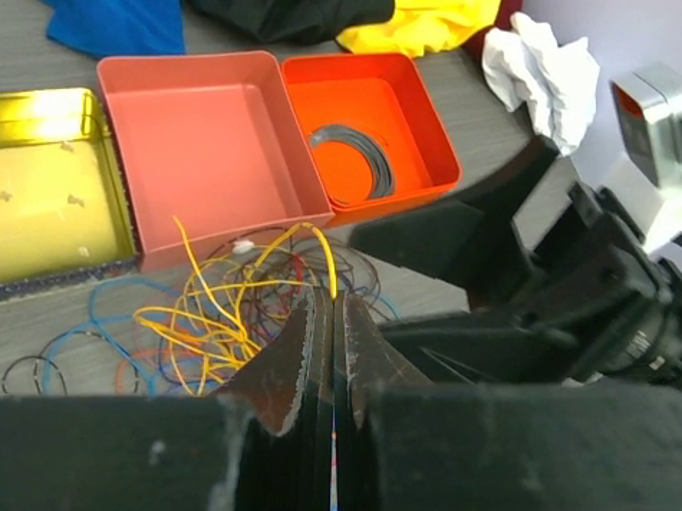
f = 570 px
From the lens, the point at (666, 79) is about 23 centimetres away.
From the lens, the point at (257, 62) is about 60 centimetres away.
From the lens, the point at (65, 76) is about 55 centimetres away.
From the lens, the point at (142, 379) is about 50 centimetres away.
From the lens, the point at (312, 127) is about 66 centimetres away.
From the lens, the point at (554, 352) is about 22 centimetres away.
